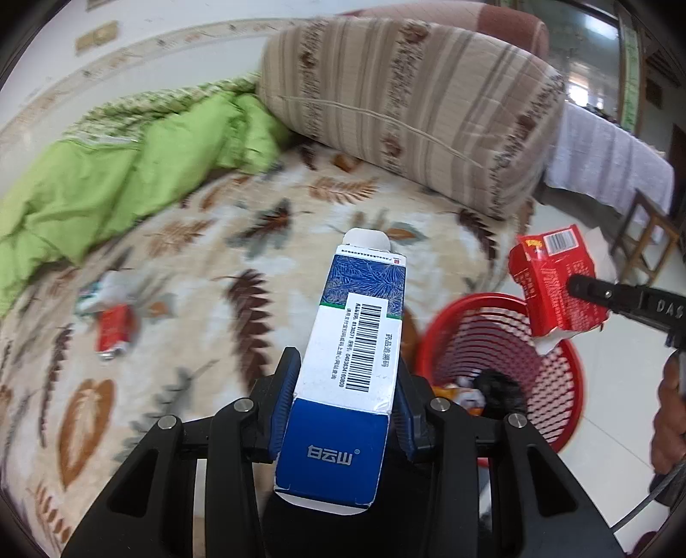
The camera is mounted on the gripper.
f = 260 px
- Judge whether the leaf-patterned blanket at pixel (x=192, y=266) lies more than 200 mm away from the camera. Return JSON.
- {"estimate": true}
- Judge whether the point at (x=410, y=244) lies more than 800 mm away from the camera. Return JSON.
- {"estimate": false}
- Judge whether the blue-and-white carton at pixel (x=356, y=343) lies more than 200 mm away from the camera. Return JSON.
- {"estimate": false}
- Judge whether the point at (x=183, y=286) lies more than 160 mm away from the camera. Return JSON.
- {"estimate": true}
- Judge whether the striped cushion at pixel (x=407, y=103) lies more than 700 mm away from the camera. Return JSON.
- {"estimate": false}
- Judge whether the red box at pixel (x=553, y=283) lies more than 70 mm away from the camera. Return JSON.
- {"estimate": true}
